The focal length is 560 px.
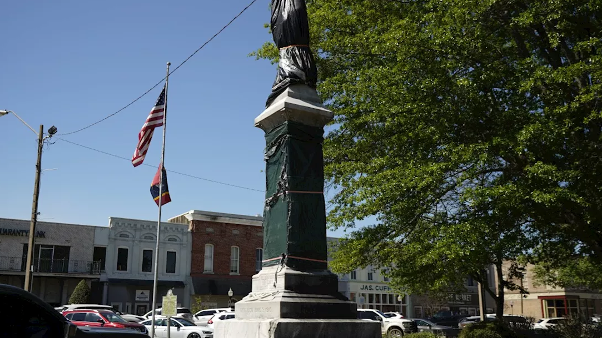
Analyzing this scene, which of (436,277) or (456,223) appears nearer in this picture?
(456,223)

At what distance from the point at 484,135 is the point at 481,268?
830cm

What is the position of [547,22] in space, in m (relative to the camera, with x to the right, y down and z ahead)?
(6.53, -3.89, 15.23)

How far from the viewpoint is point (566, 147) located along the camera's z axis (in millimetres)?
15261

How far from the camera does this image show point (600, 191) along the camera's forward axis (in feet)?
46.2

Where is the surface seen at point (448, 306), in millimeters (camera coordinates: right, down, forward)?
(15938, 14880, 61146)

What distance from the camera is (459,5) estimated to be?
1460cm

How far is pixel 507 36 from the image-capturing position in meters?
18.2

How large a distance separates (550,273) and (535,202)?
32.4 meters

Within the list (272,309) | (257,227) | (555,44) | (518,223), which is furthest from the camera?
(257,227)

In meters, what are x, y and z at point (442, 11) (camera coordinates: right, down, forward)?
(3.80, -4.23, 15.31)

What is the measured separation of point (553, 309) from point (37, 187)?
177 ft

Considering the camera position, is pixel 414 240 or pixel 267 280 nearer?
pixel 267 280

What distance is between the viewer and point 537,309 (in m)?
61.7

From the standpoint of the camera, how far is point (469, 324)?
19.0m

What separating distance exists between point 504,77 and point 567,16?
217 centimetres

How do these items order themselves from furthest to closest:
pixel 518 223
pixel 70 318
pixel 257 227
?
1. pixel 257 227
2. pixel 70 318
3. pixel 518 223

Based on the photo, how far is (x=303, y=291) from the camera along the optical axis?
8.01m

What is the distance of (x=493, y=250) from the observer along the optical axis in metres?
14.6

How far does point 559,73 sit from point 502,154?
229 centimetres

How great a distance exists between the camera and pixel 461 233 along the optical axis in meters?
13.5

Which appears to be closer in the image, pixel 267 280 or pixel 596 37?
pixel 267 280

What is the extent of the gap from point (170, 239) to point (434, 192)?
33.9 meters
